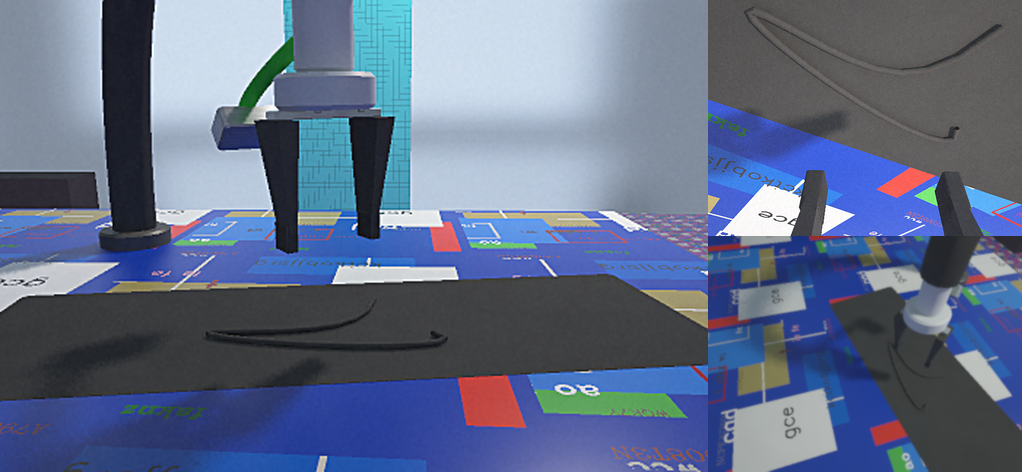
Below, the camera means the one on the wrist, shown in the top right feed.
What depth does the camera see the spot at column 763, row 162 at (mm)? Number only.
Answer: 250
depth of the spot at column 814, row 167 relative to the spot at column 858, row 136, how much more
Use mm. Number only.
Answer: 35
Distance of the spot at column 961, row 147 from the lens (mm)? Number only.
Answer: 232
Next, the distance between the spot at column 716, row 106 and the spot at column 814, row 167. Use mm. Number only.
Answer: 108
